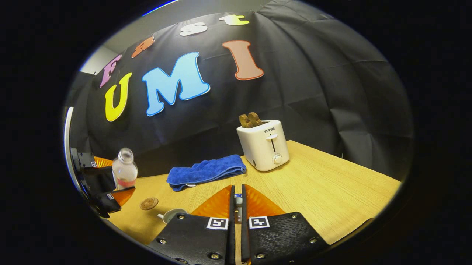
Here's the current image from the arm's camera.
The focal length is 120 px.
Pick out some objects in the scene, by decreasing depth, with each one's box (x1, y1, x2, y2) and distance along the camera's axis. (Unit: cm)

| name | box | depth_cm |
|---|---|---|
| colorful letter | [222, 40, 264, 80] | 52.1 |
| colorful letter | [142, 52, 210, 116] | 47.3 |
| blue towel | [167, 155, 246, 191] | 44.5 |
| white toaster | [237, 120, 289, 171] | 33.7 |
| round wooden coaster | [140, 198, 158, 210] | 29.1 |

